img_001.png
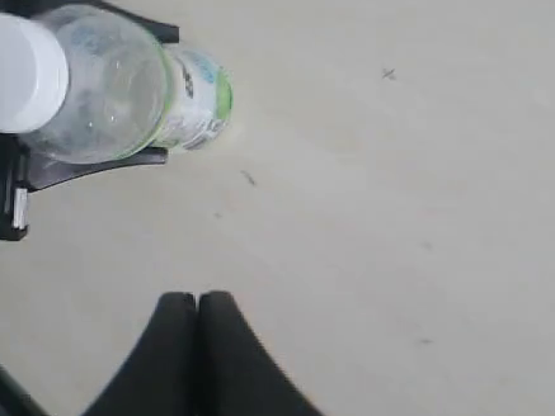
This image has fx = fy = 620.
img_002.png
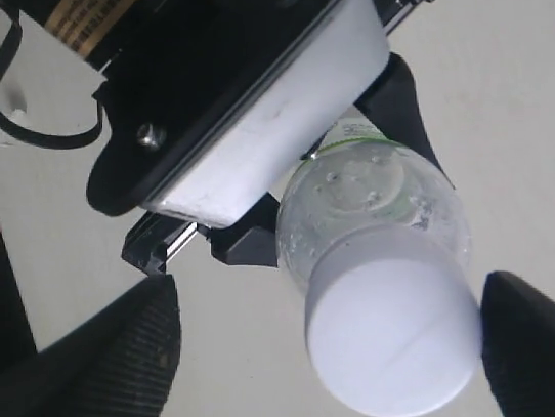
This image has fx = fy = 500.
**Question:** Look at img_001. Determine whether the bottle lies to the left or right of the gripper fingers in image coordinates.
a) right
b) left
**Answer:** b

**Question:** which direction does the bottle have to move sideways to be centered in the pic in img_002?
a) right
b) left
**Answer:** b

